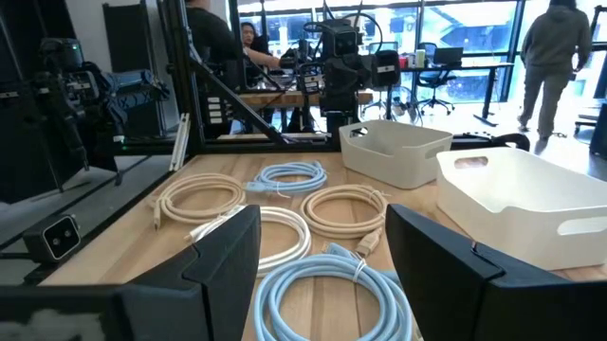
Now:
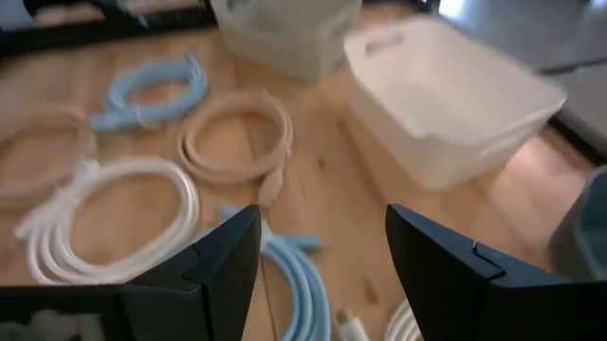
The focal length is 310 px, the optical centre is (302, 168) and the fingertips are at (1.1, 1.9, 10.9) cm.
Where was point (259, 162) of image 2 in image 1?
[360, 224]
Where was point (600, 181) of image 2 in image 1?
out of view
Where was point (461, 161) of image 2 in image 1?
[536, 228]
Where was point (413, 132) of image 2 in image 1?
[492, 209]
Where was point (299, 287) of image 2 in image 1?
[387, 304]
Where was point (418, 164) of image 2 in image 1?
[499, 238]
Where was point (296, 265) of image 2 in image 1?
[386, 287]
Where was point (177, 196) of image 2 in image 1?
[296, 234]
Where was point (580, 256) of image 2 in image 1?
out of view
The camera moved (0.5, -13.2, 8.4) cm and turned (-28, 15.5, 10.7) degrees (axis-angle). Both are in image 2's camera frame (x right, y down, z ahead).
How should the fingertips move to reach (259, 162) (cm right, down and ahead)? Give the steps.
Match in image 1: (360, 224)
Lens distortion: small
Without the rotation = (360, 224) rotated by (28, -15.5, -10.7) degrees = (270, 65)
Disparity in y = 65 - 162 = -97 px
Pixels from centre = 65 - 168 = -103 px
Depth = (focal length * move down - pixels from centre * move ahead) / disparity = (310 * (-13.2) - (-103) * 8.4) / (-97) = (-4092 - (-865.2)) / (-97) = -3226.8 / (-97) = 33.3 cm
Right of the camera = (x - centre x) * depth / focal length = (259 - 302) * 33.3 / 310 = -4.6 cm
Down from the camera = (y - centre y) * depth / focal length = (162 - 168) * 33.3 / 310 = -0.6 cm
From the fingertips = (right, down, depth) - fingertips = (-4.6, -0.6, 33.3) - (1.1, 1.9, 10.9) = (-5.7, -2.5, 22.4) cm
Between the fingers? no
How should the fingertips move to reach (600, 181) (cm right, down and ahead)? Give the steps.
Match in image 1: out of view, so can't triangulate
Depth ≈ 21.8 cm
Right of the camera ≈ 21.3 cm
Down from the camera ≈ 0.9 cm
From the fingertips = (right, down, depth) - fingertips = (21.3, 0.9, 21.8) - (1.1, 1.9, 10.9) = (20.2, -1.0, 10.9) cm
Between the fingers? no
